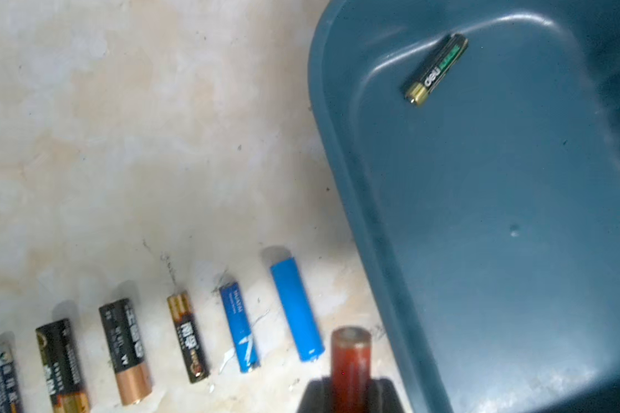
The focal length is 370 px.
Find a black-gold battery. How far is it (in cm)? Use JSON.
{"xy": [67, 393], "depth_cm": 18.5}
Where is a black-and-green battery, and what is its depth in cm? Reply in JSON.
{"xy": [448, 54], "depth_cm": 20.1}
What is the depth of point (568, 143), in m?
0.205
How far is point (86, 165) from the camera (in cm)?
20.8
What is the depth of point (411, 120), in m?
0.206
